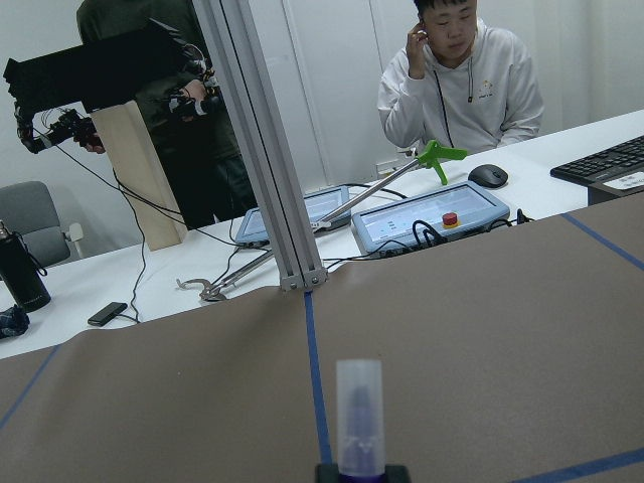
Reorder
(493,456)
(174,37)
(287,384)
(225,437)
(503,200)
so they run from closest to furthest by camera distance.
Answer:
(493,456), (225,437), (287,384), (503,200), (174,37)

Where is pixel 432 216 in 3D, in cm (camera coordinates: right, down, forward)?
(23.3, -4.9, 98.4)

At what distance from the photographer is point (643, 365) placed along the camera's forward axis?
0.415 meters

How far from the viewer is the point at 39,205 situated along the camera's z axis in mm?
2306

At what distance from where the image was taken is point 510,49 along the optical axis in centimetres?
140.7

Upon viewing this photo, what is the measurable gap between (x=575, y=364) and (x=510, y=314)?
9.7 centimetres

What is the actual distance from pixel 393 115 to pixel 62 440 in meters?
1.279

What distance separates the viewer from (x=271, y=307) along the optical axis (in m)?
0.666

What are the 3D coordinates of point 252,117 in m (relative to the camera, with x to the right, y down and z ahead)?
(-0.087, -0.153, 0.578)

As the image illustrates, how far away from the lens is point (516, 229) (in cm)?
69.2

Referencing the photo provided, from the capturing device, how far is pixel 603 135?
48.98 inches

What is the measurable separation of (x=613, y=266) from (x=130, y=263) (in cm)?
112.1

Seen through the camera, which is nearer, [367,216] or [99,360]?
[99,360]

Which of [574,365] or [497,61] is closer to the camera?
[574,365]

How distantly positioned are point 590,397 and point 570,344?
0.230ft

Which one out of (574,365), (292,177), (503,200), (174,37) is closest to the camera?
(574,365)

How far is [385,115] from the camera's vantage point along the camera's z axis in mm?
1545

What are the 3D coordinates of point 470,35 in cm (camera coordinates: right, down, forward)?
(42.1, -58.0, 131.6)

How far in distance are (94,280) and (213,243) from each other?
32.2cm

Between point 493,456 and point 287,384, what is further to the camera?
point 287,384

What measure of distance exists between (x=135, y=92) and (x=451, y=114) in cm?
94.1

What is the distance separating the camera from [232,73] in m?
0.559

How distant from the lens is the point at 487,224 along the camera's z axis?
91.1 centimetres
